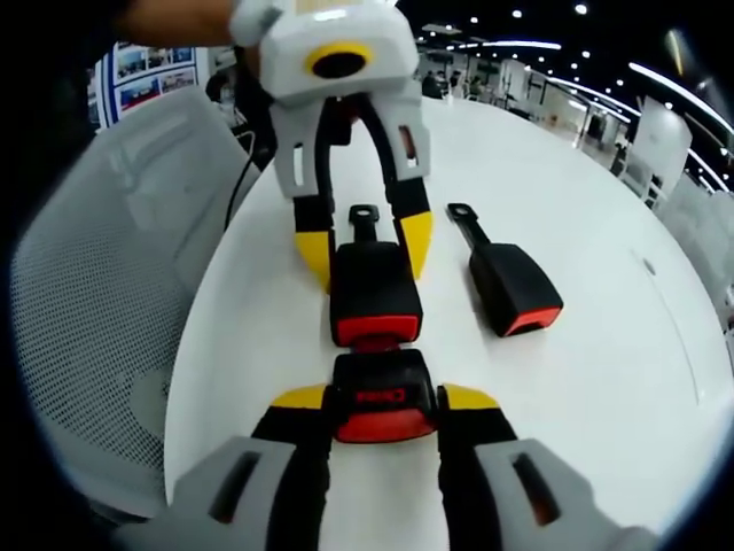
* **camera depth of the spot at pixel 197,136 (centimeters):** 20.0
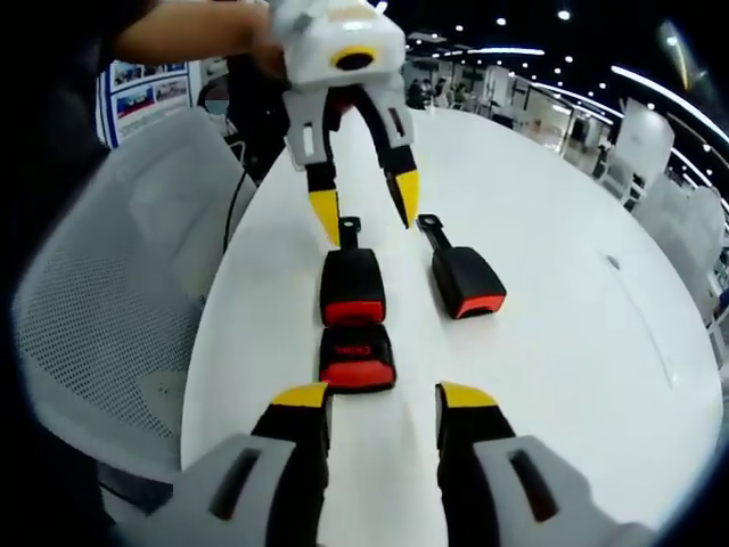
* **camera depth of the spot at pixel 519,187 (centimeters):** 41.1
